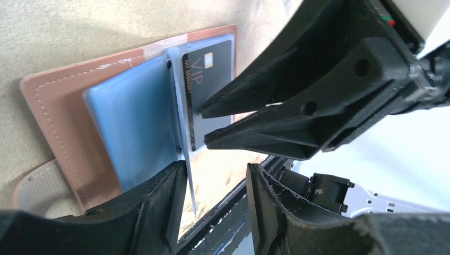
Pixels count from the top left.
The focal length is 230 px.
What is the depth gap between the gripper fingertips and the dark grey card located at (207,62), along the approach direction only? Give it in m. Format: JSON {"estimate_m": 0.075}
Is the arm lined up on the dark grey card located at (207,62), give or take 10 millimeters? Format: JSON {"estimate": false}
